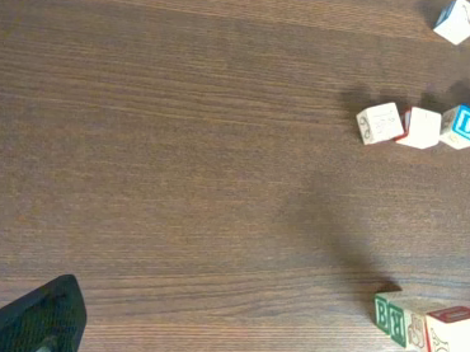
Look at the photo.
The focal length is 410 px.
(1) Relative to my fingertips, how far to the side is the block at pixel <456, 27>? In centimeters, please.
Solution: Roughly 17 centimetres to the right.
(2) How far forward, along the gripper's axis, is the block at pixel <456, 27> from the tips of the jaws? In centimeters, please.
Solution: Roughly 36 centimetres ahead of the tips.
